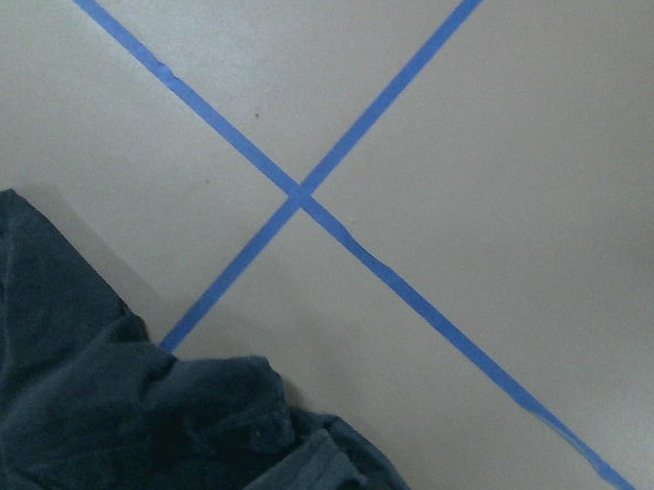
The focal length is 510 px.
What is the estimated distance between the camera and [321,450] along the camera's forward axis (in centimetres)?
17.4

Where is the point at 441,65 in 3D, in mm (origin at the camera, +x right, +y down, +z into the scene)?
(76, -119, 341)

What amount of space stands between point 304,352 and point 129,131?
0.188 m

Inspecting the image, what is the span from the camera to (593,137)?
33.7 centimetres

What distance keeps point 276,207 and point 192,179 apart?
6.0 cm

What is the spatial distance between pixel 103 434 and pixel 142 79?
0.760ft

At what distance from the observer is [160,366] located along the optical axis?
1.036 ft

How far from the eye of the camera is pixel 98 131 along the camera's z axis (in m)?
0.344

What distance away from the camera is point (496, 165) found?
33.7 cm

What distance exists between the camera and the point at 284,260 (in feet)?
1.102

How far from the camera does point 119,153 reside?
342 millimetres

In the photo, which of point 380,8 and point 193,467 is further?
point 380,8

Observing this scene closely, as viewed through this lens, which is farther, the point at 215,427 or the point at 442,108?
the point at 442,108

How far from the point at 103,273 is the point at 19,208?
6.9cm

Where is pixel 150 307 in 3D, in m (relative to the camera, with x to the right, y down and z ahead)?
(-0.115, 0.041, 0.336)

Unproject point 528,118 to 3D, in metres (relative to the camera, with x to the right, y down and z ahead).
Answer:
(0.132, -0.083, 0.338)

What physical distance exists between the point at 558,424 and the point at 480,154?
178 millimetres

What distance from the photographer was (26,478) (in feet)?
1.072

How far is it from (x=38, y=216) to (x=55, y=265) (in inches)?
1.40

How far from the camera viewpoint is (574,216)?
33.4cm
